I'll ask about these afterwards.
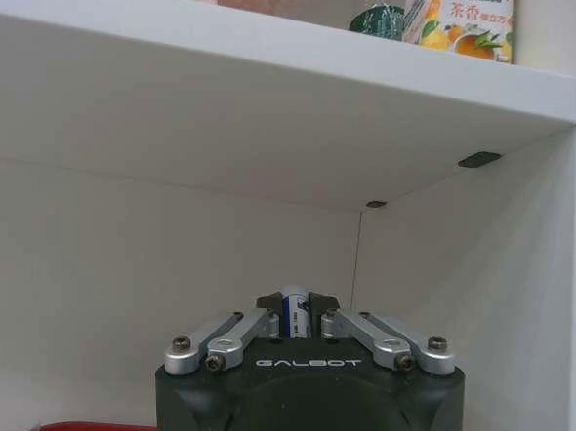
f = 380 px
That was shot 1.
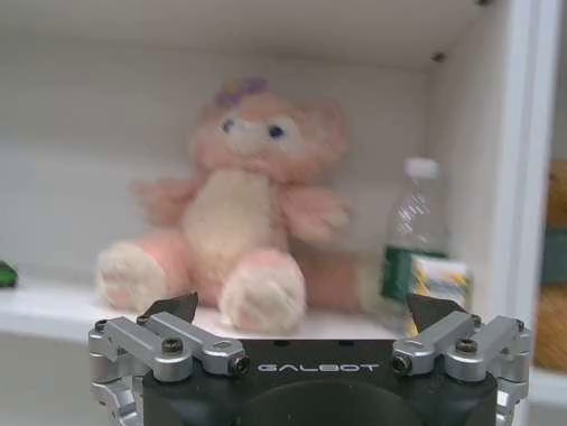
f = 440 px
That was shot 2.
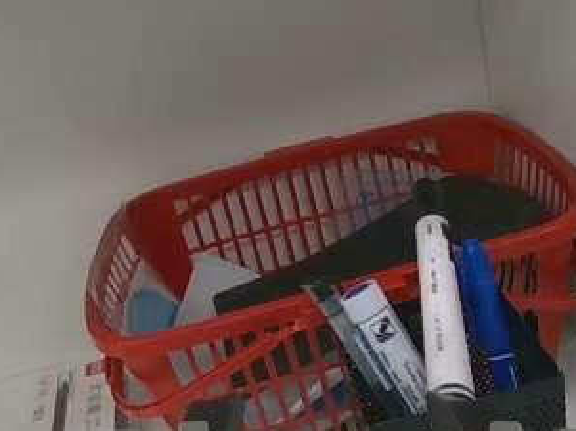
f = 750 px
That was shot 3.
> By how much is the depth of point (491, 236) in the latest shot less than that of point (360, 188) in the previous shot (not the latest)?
21 cm.
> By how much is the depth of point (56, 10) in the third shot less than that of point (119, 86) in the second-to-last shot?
17 cm.
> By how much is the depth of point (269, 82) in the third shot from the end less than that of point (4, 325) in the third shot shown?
38 cm.
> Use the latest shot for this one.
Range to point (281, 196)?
49 cm.
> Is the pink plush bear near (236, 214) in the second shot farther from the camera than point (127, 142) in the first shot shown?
Yep.
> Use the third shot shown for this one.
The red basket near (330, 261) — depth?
46 cm.
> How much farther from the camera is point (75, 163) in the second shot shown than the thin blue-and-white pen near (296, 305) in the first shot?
42 cm.
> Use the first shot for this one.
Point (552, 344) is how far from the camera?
14 cm.
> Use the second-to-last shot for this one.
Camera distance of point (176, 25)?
52 cm.
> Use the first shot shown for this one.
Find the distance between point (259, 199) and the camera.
36 cm.
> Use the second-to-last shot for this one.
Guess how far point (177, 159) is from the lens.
60 cm.
